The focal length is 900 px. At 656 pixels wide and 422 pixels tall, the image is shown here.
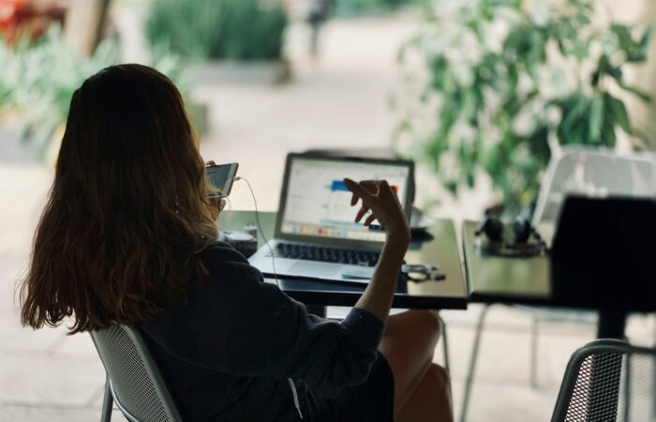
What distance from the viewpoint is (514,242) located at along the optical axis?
7.54ft

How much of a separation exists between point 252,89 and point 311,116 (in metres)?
1.63

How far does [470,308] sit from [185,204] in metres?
2.64

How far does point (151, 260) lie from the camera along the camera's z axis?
1494 millimetres

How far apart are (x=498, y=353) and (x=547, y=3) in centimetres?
144

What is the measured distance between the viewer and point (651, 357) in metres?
1.38

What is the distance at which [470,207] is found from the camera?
215 inches

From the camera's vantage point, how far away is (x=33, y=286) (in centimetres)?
158

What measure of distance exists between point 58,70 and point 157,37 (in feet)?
12.9

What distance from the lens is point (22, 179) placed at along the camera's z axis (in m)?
5.76

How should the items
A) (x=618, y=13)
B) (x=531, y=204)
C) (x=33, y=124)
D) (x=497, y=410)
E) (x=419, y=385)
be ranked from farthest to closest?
(x=33, y=124) > (x=618, y=13) > (x=531, y=204) > (x=497, y=410) > (x=419, y=385)

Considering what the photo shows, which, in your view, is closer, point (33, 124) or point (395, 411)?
point (395, 411)

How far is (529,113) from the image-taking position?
3721 millimetres

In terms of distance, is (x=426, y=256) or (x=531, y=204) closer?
(x=426, y=256)

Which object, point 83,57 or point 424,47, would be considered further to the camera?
point 83,57

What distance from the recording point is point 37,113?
19.5 feet

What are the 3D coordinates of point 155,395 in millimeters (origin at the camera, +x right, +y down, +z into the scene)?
(-313, 334, 1634)

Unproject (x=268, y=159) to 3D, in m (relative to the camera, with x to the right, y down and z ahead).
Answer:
(-0.42, -0.36, 6.39)

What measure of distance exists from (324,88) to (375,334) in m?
8.22

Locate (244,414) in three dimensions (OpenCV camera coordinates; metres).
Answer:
(-0.16, 0.38, 1.67)

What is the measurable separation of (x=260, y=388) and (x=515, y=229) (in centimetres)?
91

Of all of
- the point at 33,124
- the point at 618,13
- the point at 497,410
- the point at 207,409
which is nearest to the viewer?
the point at 207,409

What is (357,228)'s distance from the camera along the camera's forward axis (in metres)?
2.26
